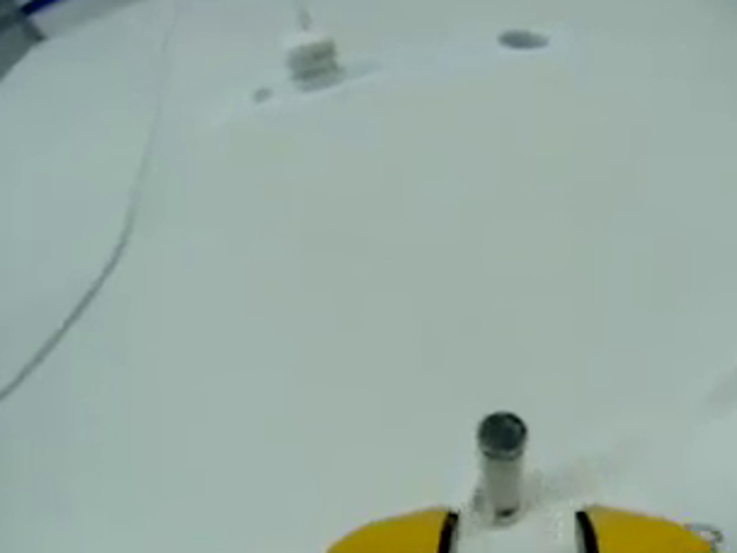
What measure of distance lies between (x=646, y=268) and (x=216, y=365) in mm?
188

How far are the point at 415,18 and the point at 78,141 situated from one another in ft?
1.057

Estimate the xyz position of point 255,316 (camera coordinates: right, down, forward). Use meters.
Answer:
(-0.050, 0.017, 0.220)

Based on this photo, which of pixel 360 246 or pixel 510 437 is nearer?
pixel 510 437

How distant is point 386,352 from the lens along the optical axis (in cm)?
19.6

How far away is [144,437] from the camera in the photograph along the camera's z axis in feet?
0.619

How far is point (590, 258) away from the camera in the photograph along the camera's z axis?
0.684ft

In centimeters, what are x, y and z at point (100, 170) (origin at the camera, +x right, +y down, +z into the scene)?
(-20.3, -7.4, 34.0)

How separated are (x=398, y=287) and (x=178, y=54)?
41.0 centimetres

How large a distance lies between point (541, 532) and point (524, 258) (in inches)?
4.65

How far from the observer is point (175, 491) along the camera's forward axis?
171mm

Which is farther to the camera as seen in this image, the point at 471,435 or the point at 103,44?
the point at 103,44

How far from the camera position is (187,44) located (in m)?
0.493

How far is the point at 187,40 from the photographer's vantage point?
50.4 centimetres

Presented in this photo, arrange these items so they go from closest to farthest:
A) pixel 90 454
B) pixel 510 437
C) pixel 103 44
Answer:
pixel 510 437
pixel 90 454
pixel 103 44

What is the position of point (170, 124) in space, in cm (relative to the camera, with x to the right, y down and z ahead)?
(-15.6, -11.1, 36.3)

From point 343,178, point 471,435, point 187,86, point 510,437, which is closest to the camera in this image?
point 510,437

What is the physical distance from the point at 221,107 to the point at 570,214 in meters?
0.266

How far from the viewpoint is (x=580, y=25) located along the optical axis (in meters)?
0.391

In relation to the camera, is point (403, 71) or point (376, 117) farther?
point (403, 71)

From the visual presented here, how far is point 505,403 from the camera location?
17.2cm

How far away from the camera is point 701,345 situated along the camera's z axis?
16.8 cm

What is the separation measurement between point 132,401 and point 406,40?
0.341 meters
